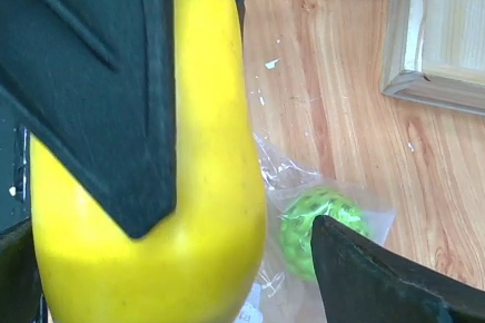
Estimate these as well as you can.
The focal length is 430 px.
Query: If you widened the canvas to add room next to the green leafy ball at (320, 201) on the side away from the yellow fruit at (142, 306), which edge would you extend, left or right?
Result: right
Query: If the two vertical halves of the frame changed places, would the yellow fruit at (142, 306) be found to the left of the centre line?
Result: no
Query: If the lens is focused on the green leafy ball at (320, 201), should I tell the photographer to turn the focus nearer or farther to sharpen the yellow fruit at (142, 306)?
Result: nearer
